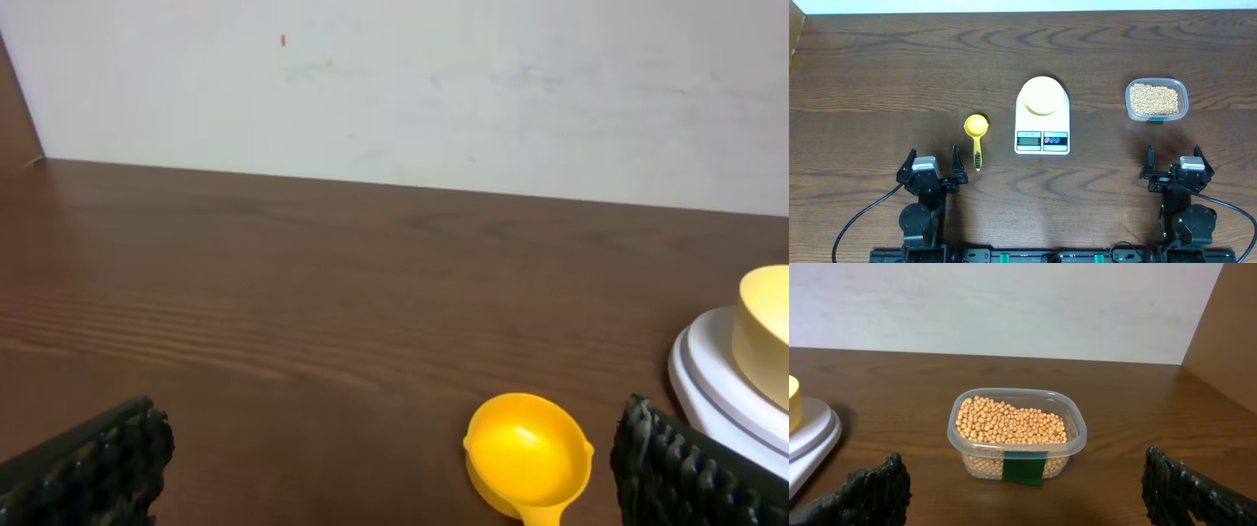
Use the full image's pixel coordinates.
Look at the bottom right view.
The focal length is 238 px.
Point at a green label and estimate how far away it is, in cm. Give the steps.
Location: (1023, 466)
Opposite edges: (1003, 466), (1044, 469)
Span in the image = sqrt((1044 - 1003)^2 + (469 - 466)^2) = 41 px
True span: about 4.6 cm
Depth = focal length * true span / span in the image = 238 * 4.6 / 41 = 26.7 cm
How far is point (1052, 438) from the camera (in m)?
0.281
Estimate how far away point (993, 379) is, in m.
0.503
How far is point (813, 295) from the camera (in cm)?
50.0
